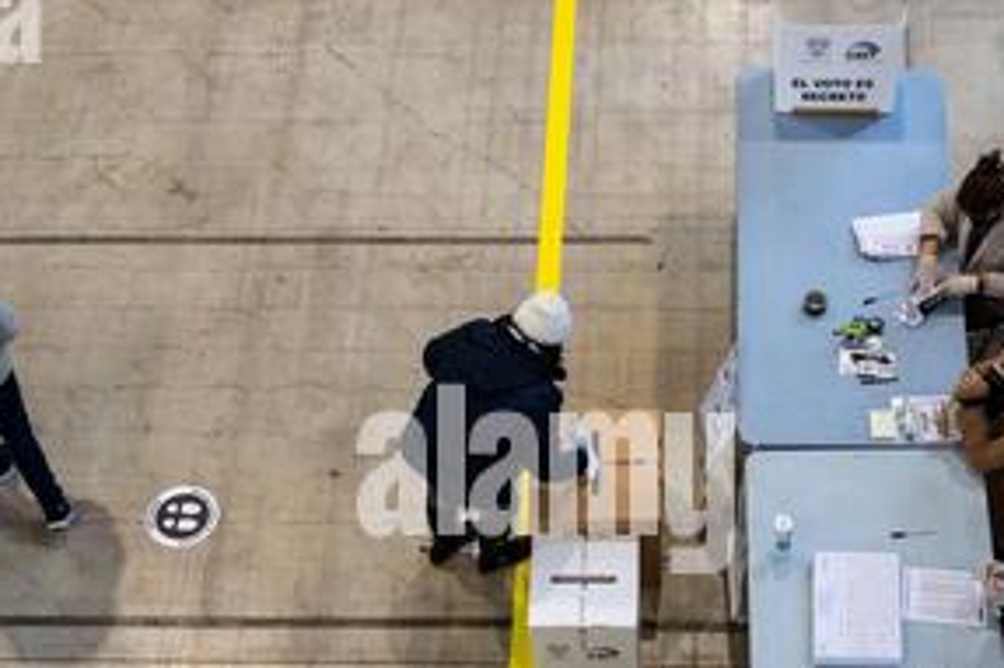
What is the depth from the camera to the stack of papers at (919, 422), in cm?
559.4
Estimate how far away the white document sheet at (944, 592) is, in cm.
520.7
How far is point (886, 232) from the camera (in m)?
6.04
